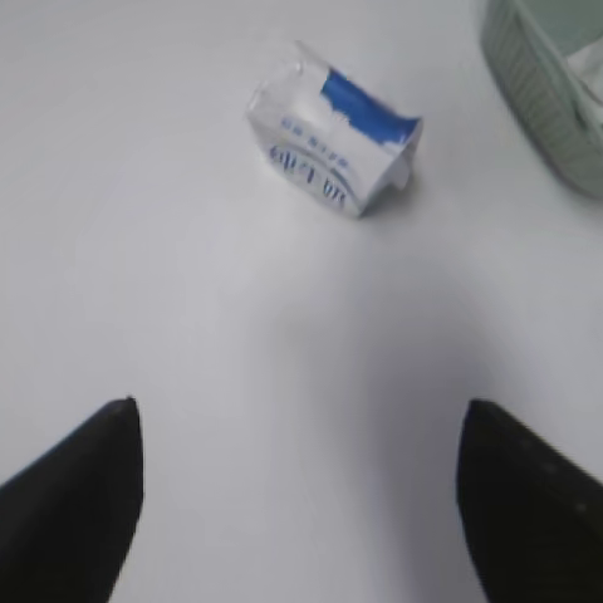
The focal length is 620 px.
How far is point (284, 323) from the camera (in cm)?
35.0
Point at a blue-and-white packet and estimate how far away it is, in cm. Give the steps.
Position in the image: (333, 130)
Opposite edges: (258, 89), (406, 183)
Size in pixels = √((406 − 258)² + (183 − 89)²) = 175 px
Physical size ≈ 7.3 cm
Depth = focal length × physical size / size in pixels = 620 × 7.3 / 175 = 25.9 cm
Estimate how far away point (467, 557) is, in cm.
34.5
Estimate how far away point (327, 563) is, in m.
0.35
